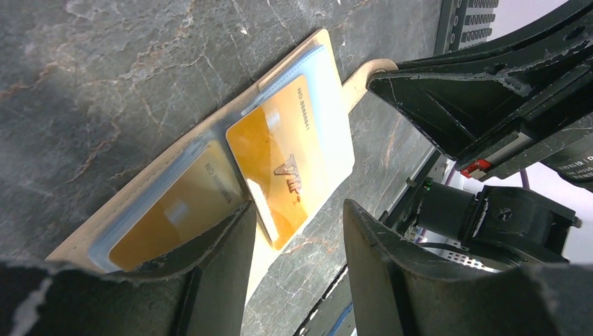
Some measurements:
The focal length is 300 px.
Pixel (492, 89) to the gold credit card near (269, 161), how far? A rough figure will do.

Best guess: 0.13 m.

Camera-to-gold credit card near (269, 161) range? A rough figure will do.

Roughly 0.15 m from the viewpoint.

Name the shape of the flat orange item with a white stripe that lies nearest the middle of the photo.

Rectangular

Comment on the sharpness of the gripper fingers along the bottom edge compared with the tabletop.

The gripper fingers at the bottom look softer and blurrier than the tabletop.

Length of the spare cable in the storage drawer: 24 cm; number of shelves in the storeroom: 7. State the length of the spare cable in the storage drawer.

24 cm

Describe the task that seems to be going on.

Robot grippers seem to be handling a flat, layered item on a dark surface.

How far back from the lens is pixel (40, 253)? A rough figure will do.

Maybe 0.09 m.

